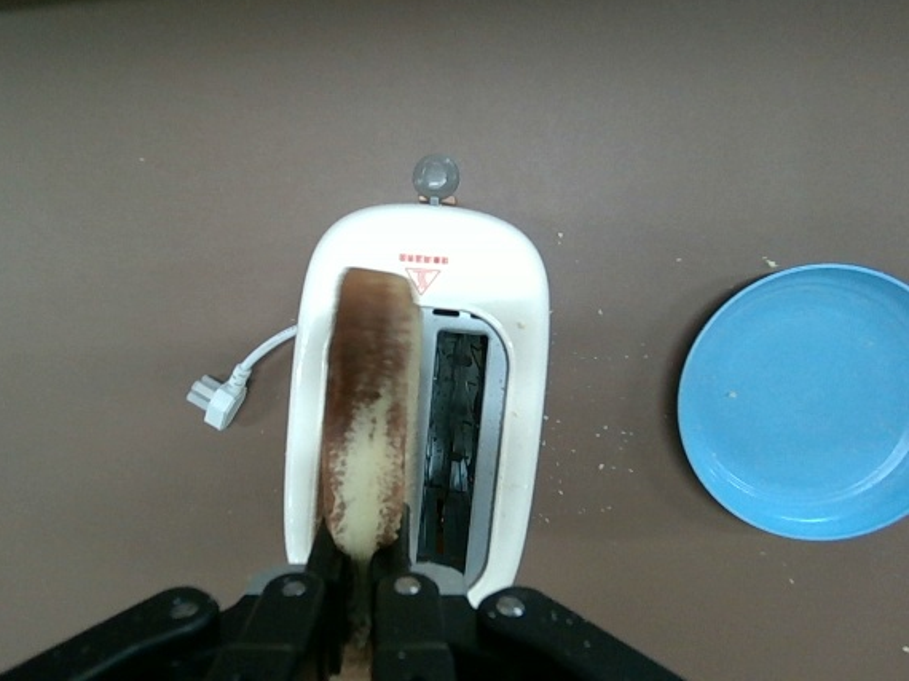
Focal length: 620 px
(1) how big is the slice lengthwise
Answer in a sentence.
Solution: It's about 67 mm long.
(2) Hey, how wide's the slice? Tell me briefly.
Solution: About 21 mm.
